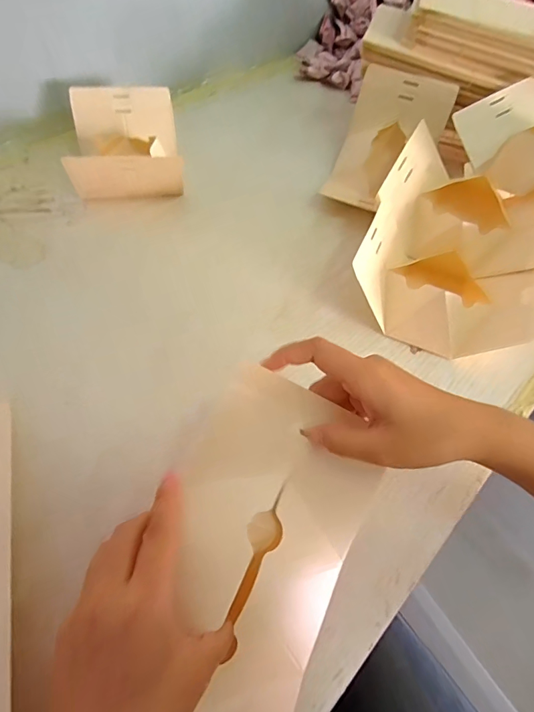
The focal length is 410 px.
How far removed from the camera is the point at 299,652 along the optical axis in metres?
0.260

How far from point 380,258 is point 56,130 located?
48.8 centimetres

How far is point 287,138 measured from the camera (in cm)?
63.5

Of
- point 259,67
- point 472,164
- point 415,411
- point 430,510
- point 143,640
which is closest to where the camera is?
point 143,640

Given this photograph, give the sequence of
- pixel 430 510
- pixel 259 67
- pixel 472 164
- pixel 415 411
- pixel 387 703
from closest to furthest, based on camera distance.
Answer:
pixel 415 411 → pixel 430 510 → pixel 387 703 → pixel 472 164 → pixel 259 67

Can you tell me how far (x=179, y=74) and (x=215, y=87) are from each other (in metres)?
0.071

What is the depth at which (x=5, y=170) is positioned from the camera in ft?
1.754

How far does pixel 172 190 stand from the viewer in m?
0.515

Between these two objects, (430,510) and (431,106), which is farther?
(431,106)

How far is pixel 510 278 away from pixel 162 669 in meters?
0.452

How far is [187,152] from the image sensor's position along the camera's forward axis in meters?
0.613

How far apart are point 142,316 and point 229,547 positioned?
0.818ft

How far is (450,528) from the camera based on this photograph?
325 millimetres

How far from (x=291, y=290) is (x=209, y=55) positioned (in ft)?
1.800

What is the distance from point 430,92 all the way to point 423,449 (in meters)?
0.535

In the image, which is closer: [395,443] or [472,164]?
[395,443]

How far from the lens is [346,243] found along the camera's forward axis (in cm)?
49.0

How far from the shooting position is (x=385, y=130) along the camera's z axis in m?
0.563

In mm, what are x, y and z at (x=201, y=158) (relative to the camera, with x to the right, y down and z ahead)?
(-96, -289, 599)

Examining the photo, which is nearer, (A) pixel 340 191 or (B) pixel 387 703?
(B) pixel 387 703

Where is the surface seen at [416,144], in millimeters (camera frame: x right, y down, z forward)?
(175, -248, 480)

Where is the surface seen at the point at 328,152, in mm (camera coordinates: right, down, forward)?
(89, -295, 593)

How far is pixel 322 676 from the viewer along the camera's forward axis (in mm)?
265
